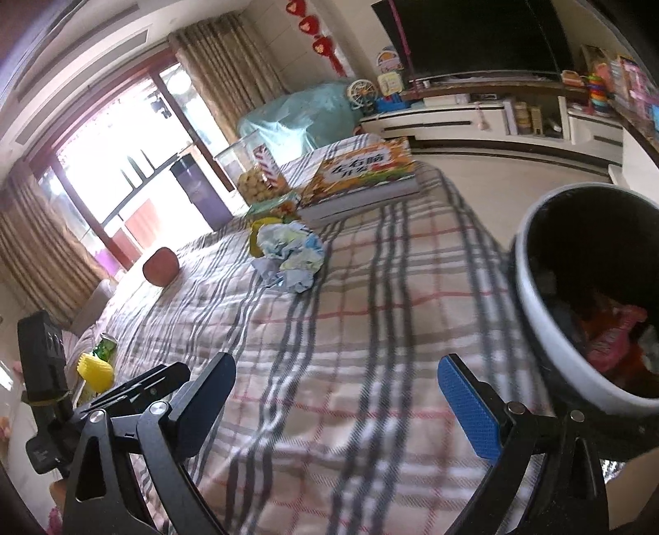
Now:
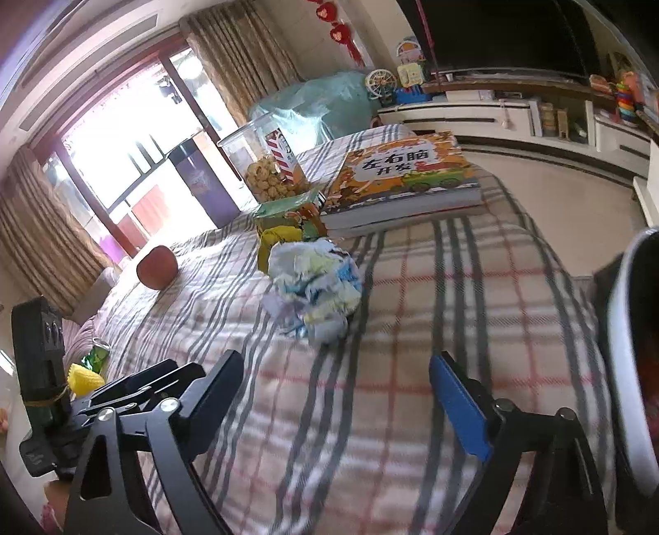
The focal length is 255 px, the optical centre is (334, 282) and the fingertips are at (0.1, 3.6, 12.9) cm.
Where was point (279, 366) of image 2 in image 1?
[265, 315]
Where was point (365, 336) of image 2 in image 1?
[325, 283]
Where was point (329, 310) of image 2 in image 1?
[298, 264]
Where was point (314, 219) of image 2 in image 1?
[292, 213]
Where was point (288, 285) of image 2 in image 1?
[270, 248]
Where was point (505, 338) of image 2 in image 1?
[420, 272]
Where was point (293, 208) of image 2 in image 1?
[276, 206]
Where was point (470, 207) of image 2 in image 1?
[410, 194]
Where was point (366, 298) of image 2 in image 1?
[327, 262]
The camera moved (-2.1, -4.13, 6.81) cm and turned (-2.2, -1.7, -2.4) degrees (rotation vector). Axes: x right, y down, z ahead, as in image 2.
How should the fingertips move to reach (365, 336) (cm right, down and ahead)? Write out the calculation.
In image 1: (325, 283)
Lens distortion: small
Without the rotation = (325, 283) rotated by (2.2, 1.7, 2.4) degrees = (333, 273)
Parallax in y = 273 − 336 = -63 px
Pixels from centre = 273 − 282 = -9 px
Depth = (focal length × move down − pixels from centre × move ahead) ÷ parallax = (255 × (-4.13) − (-9) × 6.81) ÷ (-63) = (-1053.15 − (-61.29)) ÷ (-63) = -991.86 ÷ (-63) = 15.7 cm
Right of the camera = (x − centre x) × depth ÷ focal length = (365 − 334) × 15.7 ÷ 255 = 1.9 cm
Down from the camera = (y − centre y) × depth ÷ focal length = (336 − 282) × 15.7 ÷ 255 = 3.3 cm
Offset = (right, down, depth) − fingertips = (1.9, 3.3, 15.7) − (0.1, 3.6, 12.9) = (1.8, -0.3, 2.8) cm
If I closed now, would that point be between the fingertips? no
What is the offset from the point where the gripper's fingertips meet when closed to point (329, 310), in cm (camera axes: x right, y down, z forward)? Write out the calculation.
In image 1: (298, 264)
Lens distortion: small
Without the rotation = (298, 264) rotated by (2.2, 1.7, 2.4) degrees = (307, 253)
Parallax in y = 253 − 310 = -57 px
Pixels from centre = 253 − 282 = -29 px
Depth = (focal length × move down − pixels from centre × move ahead) ÷ parallax = (255 × (-4.13) − (-29) × 6.81) ÷ (-57) = (-1053.15 − (-197.49)) ÷ (-57) = -855.66 ÷ (-57) = 15.0 cm
Right of the camera = (x − centre x) × depth ÷ focal length = (329 − 334) × 15.0 ÷ 255 = -0.3 cm
Down from the camera = (y − centre y) × depth ÷ focal length = (310 − 282) × 15.0 ÷ 255 = 1.6 cm
Offset = (right, down, depth) − fingertips = (-0.3, 1.6, 15.0) − (0.1, 3.6, 12.9) = (-0.4, -2.0, 2.1) cm
If I closed now, would that point be between the fingertips? no
